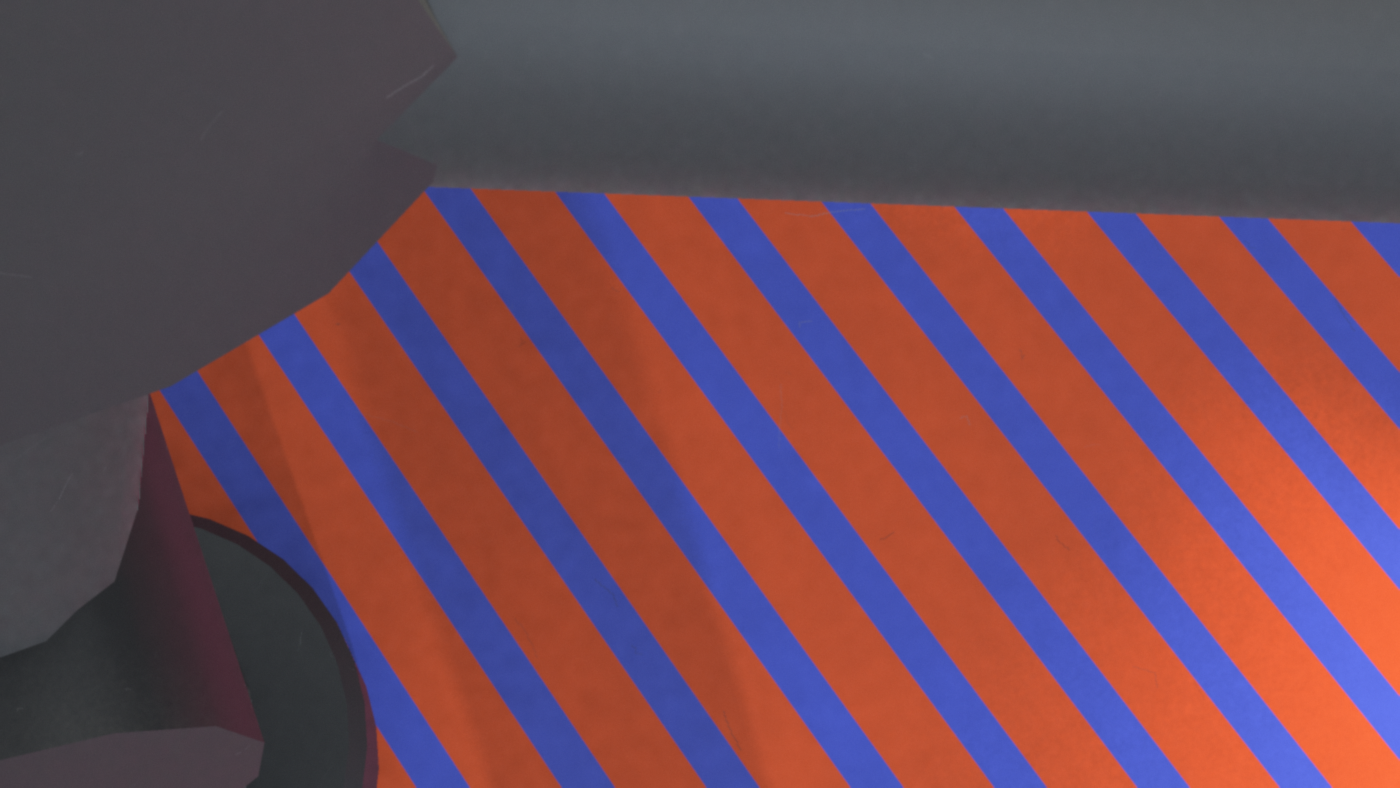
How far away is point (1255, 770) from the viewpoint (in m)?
0.576

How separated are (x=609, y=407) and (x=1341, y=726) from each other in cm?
21.5

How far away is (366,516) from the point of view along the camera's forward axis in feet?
1.948

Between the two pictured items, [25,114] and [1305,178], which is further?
[1305,178]

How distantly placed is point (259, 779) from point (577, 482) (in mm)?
122

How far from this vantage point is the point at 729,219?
0.630 metres

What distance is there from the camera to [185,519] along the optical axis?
0.396 m

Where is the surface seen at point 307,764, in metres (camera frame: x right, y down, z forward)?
(-0.096, 0.091, 0.534)

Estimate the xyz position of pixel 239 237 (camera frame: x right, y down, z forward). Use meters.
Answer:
(-0.045, -0.015, 0.216)

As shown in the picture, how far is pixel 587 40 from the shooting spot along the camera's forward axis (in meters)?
0.201

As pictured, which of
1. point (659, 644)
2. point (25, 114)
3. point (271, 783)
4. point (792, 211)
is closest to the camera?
point (25, 114)

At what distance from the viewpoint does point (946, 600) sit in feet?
1.936

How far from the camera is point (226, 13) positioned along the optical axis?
181 mm

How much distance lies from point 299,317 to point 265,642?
10.9 centimetres

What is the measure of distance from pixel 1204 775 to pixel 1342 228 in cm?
16.9

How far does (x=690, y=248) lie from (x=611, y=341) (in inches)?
1.44

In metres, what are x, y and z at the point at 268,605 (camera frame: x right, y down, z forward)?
(-0.108, 0.053, 0.548)

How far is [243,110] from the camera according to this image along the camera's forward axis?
195mm

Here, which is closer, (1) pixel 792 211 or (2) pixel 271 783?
(2) pixel 271 783

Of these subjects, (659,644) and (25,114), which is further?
(659,644)

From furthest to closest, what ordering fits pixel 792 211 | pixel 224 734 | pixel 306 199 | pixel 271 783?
pixel 792 211 → pixel 271 783 → pixel 224 734 → pixel 306 199

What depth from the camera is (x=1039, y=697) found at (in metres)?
0.581
